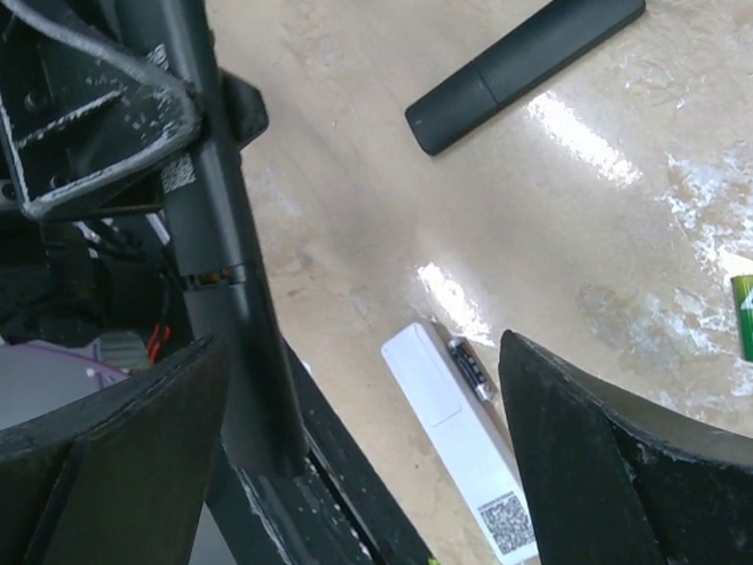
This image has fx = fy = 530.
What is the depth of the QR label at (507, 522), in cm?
28.0
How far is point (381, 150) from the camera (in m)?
0.378
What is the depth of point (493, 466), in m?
0.302
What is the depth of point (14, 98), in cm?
17.4
